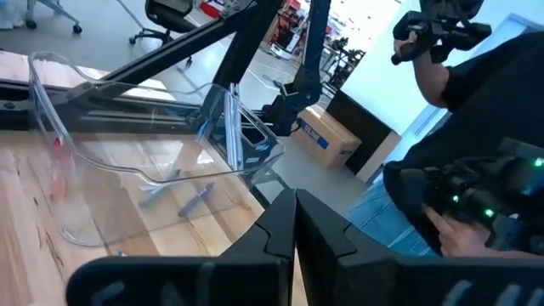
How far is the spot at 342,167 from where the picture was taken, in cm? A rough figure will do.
338 cm

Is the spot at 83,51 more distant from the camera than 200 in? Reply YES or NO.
NO

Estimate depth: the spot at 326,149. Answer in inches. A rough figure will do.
123 in

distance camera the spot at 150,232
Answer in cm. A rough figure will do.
29 cm

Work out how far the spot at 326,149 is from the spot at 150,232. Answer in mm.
2938 mm

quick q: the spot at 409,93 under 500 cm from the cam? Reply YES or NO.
YES

